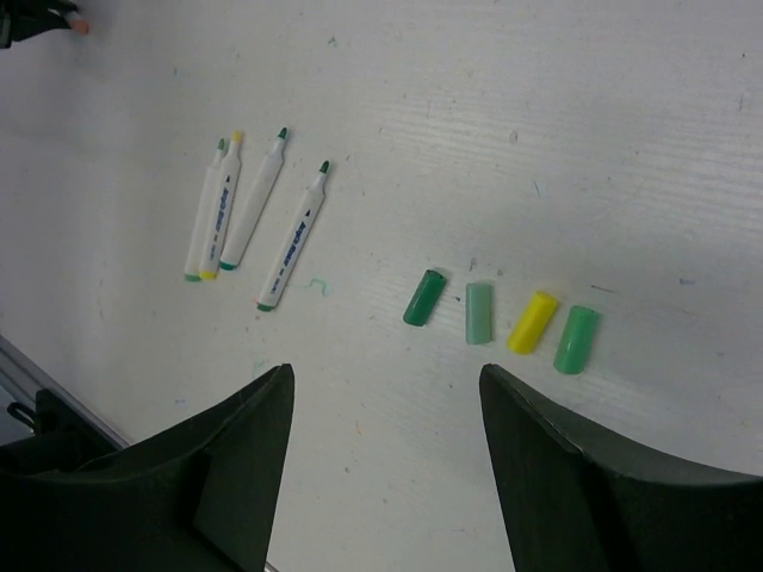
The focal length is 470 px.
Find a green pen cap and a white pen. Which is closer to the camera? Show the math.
Green pen cap: pixel (420, 309), depth ~ 25.3 cm
White pen: pixel (277, 280), depth ~ 31.0 cm
Compare the depths: 25.3 < 31.0
Closer: green pen cap
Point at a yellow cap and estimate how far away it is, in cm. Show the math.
Location: (541, 306)
Edge pixels: (516, 351), (549, 294)
Size in pixels = sqrt((549 - 516)**2 + (351 - 294)**2) = 66 px
Physical size ~ 3.1 cm
Depth = focal length * physical size / size in pixels = 470 * 3.1 / 66 = 22.1 cm
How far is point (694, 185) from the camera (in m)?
0.187
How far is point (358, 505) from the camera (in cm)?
30.5
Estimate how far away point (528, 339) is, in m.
0.222
